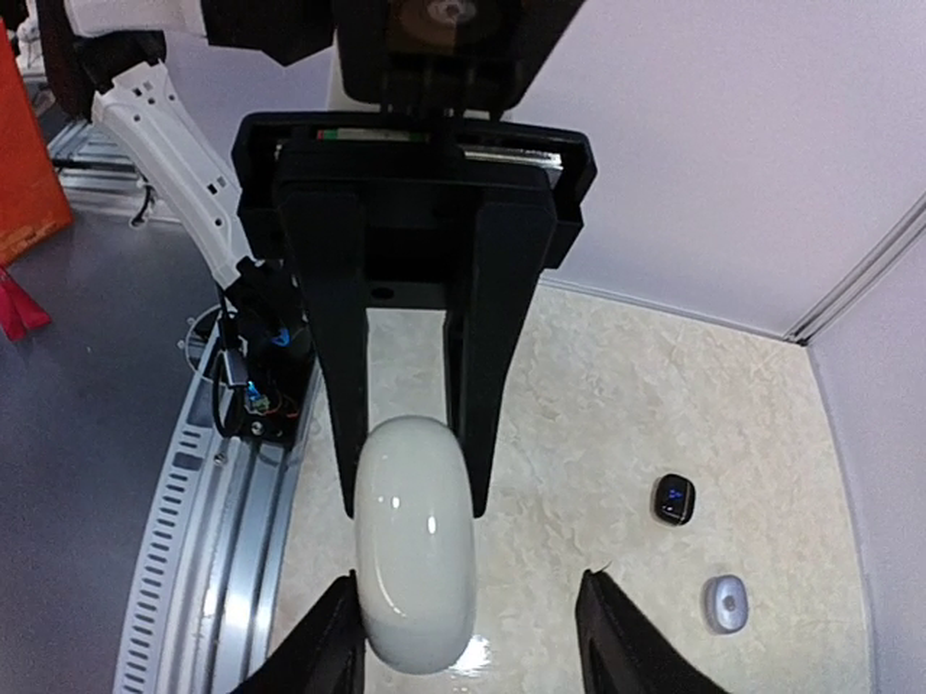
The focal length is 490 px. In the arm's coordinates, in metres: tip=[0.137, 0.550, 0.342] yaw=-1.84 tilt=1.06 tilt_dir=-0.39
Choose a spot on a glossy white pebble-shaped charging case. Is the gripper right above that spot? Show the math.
Glossy white pebble-shaped charging case: at (413, 502)
Going straight down, the gripper lands at: (471, 598)
Error right in the picture ≈ -0.014 m
Error up in the picture ≈ 0.016 m
Picture right, in the arm's axes = (cos(yaw), sin(yaw)) = (cos(-1.84), sin(-1.84)) = (-0.266, -0.964)
Picture up, in the arm's axes = (-sin(yaw), cos(yaw)) = (0.964, -0.266)
Move = error right × picture right + error up × picture up = -0.014 × (-0.266, -0.964) + 0.016 × (0.964, -0.266) = (0.019, 0.009) m
New position = tip + move = (0.137, 0.550) + (0.019, 0.009) = (0.156, 0.559) m
Length of the move = √(0.019² + 0.009²) = 0.021 m
Lined up (within 0.02 m)? 0.021 ≥ 0.02, so no
